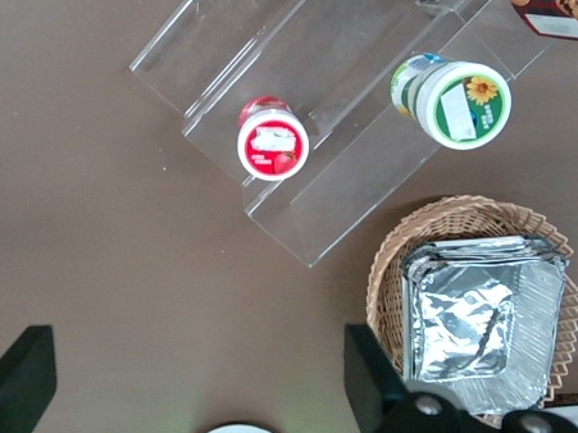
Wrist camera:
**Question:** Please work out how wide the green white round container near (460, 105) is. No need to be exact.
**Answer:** To fit around the green white round container near (460, 105), the fingers should spread 5 cm.

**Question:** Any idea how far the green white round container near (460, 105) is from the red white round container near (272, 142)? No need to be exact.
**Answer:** The Euclidean distance from the green white round container near (460, 105) to the red white round container near (272, 142) measures 13 cm.

